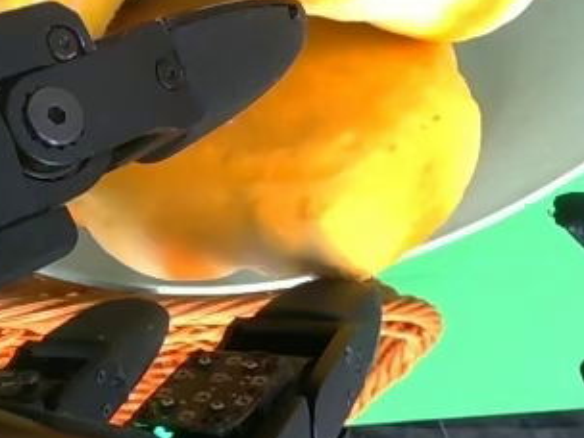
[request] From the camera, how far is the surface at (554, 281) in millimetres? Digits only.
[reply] 483
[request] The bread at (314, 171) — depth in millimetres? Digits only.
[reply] 152
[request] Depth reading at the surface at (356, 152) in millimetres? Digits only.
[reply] 153
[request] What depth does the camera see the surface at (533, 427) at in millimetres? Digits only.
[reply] 1141
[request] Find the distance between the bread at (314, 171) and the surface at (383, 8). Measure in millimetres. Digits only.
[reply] 33
